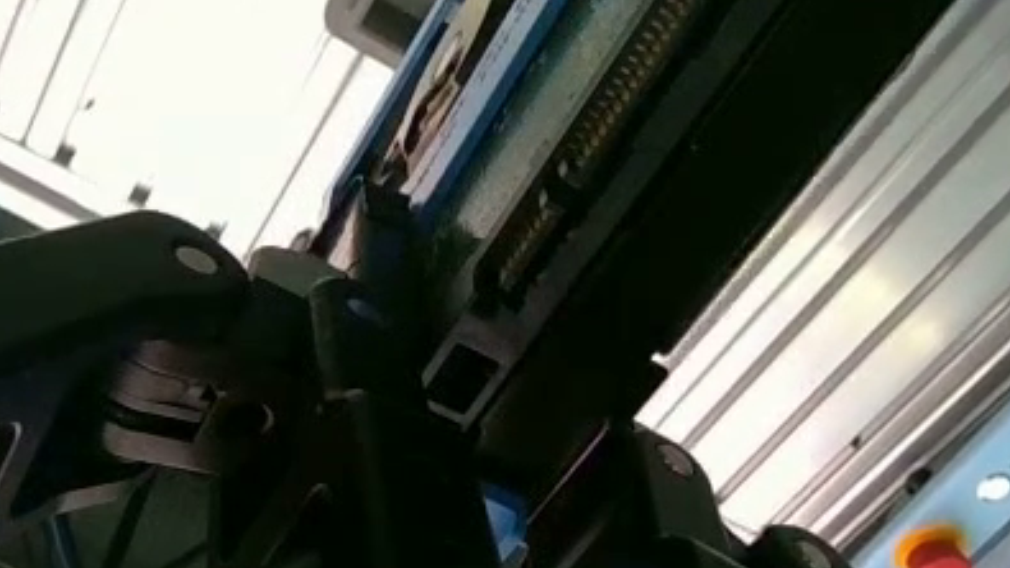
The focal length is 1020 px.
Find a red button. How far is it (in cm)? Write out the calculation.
Pixel: (934, 564)
Edge pixels: (906, 566), (970, 566)
Span in the image = 970 - 906 = 64 px
True span ≈ 3.2 cm
Distance from the camera = focal length × true span / span in the image = 1020 × 3.2 / 64 = 51.0 cm
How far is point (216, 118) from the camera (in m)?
0.480
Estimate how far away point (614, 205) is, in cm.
11.1
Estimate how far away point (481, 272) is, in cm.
12.0
